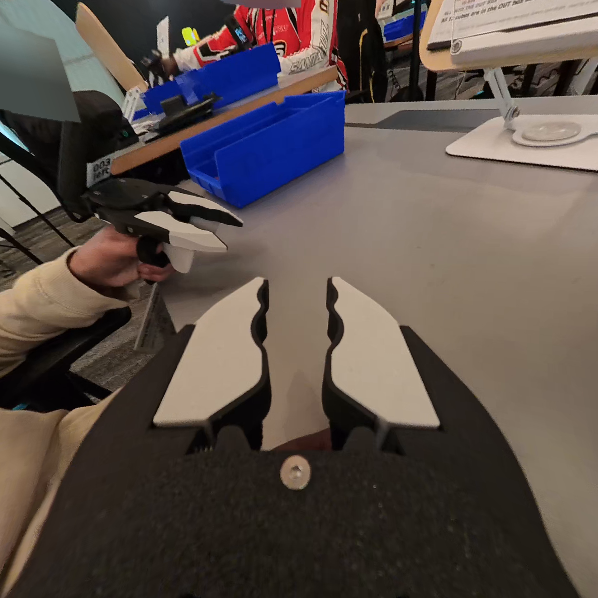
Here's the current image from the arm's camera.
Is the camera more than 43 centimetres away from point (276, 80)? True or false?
true
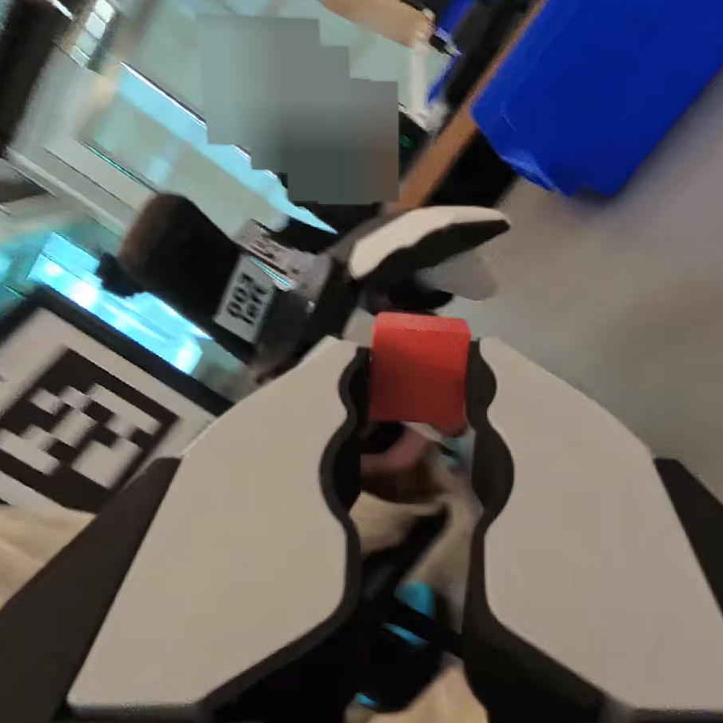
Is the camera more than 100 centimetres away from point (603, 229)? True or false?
false
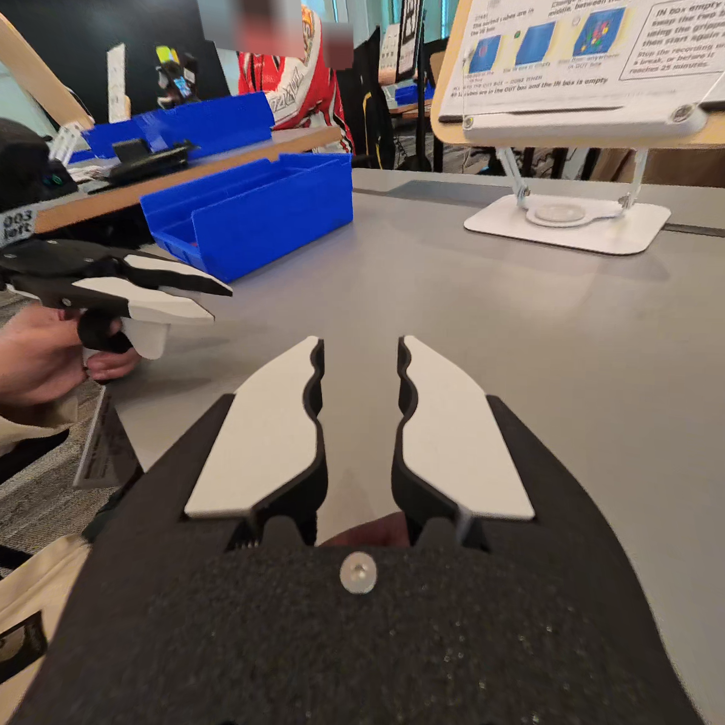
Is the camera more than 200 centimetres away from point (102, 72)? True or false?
true
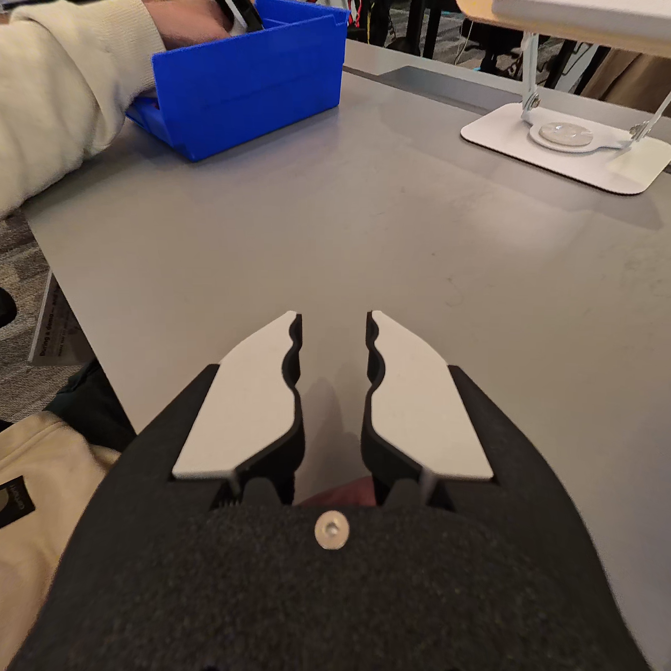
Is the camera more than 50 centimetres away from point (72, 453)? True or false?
false
